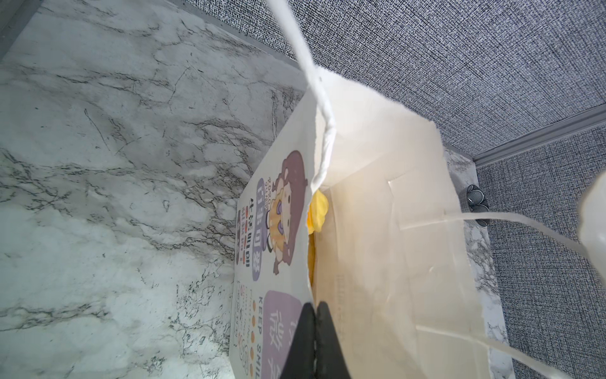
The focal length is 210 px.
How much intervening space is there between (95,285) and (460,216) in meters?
0.397

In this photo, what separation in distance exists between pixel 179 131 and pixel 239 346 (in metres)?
0.292

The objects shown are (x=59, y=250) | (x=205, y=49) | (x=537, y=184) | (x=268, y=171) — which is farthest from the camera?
(x=537, y=184)

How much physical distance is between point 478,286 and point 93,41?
3.152 feet

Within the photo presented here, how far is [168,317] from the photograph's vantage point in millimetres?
267

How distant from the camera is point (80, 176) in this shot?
26.0cm

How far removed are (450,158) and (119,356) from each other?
34.68 inches

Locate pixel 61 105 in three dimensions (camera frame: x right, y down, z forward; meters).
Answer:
(-0.316, -0.104, 0.267)

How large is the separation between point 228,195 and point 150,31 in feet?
0.924

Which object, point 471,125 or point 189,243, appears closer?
point 189,243

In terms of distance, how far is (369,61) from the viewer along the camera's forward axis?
506mm

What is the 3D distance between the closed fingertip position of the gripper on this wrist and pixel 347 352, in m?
0.170

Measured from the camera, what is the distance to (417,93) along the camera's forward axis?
1.894 ft

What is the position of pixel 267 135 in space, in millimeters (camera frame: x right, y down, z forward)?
(-81, -103, 400)

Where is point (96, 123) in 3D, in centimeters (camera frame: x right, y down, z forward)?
(-28.4, -8.6, 28.0)

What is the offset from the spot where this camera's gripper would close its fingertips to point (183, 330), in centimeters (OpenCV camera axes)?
(-16.3, 11.4, 17.7)

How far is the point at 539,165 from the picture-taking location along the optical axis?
66.4 cm

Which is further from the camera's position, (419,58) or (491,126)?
(491,126)

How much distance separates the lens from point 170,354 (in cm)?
26.0

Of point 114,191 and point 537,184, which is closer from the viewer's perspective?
point 114,191

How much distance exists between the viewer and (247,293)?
0.693ft

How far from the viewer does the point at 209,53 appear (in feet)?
1.263

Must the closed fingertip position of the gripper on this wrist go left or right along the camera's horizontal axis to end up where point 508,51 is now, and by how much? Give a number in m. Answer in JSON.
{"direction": "right", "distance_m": 0.436}

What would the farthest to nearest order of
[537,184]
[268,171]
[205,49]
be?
[537,184], [205,49], [268,171]

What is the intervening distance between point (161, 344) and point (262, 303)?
200 mm

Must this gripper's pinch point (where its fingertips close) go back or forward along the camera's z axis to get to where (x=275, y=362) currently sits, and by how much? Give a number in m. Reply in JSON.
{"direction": "forward", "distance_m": 0.032}

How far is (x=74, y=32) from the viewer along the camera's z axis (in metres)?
0.294
